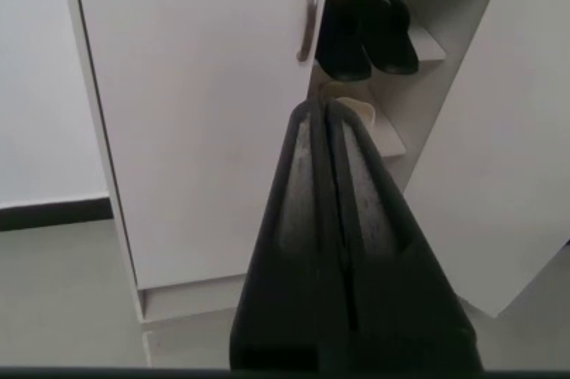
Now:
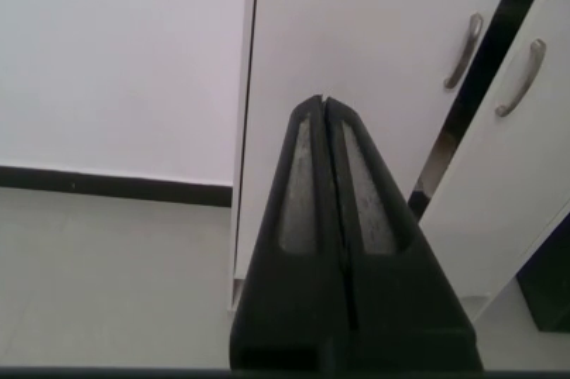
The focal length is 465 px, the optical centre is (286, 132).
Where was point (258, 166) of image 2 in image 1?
[130, 172]
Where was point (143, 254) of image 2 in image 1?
[35, 286]
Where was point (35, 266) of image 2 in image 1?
out of view
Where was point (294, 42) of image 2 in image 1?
[133, 37]
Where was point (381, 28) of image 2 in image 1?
[222, 11]
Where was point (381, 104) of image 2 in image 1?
[241, 88]
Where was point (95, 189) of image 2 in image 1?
out of view
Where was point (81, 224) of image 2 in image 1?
out of view
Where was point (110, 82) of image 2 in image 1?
out of view
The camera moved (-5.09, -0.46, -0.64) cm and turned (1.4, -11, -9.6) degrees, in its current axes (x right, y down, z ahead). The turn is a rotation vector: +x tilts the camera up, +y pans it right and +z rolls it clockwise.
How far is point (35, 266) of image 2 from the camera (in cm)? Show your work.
Same point in image 1: out of view, so can't triangulate
Depth by eye ≈ 91.3 cm
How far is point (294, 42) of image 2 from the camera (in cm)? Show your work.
Same point in image 1: (133, 37)
Lens distortion: small
Corrected for the turn = (133, 37) rotated by (-1.4, 11, 9.6) degrees = (243, 36)
Shift in x = 243 − 294 = -51 px
Pixels from centre = 243 − 286 = -43 px
Depth = (focal length × move right − pixels from centre × move ahead) ÷ shift = (465 × (-5.09) − (-43) × (-0.64)) ÷ (-51) = (-2366.85 − 27.52) ÷ (-51) = -2394.37 ÷ (-51) = 46.9 cm
